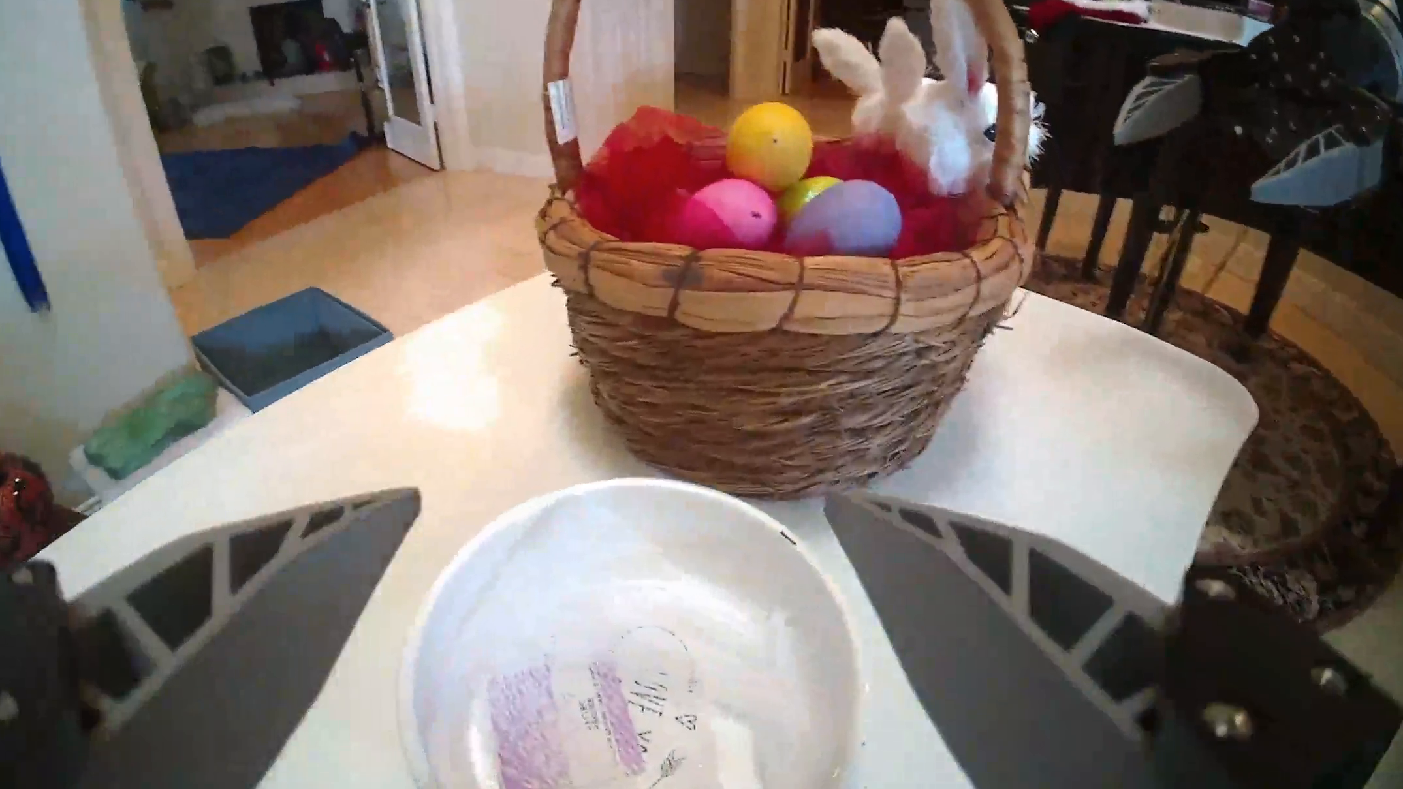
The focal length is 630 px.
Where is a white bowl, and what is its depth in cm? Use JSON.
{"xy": [630, 671], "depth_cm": 21.7}
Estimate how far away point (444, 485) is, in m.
0.32
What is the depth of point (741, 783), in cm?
18.0
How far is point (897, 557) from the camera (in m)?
0.10
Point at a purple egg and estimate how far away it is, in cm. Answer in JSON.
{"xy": [851, 217], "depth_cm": 25.9}
